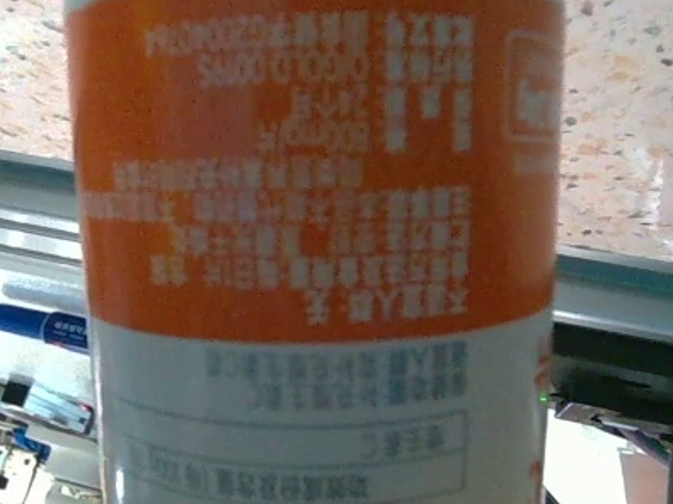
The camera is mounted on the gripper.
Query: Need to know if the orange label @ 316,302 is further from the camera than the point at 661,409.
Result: Nope
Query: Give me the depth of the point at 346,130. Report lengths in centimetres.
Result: 4.9 cm
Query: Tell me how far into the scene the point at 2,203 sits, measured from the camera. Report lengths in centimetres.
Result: 23.8 cm
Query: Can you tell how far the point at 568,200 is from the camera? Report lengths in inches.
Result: 5.8 in
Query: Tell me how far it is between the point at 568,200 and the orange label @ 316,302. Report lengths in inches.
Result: 4.4 in
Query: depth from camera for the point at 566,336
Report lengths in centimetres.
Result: 21.8 cm
